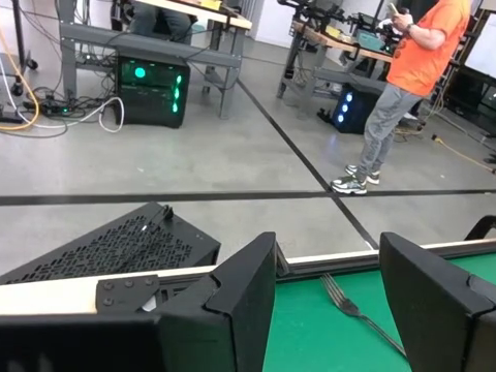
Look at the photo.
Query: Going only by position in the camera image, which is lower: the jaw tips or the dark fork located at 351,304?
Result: the dark fork located at 351,304
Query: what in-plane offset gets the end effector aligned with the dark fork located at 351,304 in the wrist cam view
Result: 2.5 inches right, then 9.8 inches down
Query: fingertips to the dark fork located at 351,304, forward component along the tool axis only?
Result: 11.1 inches
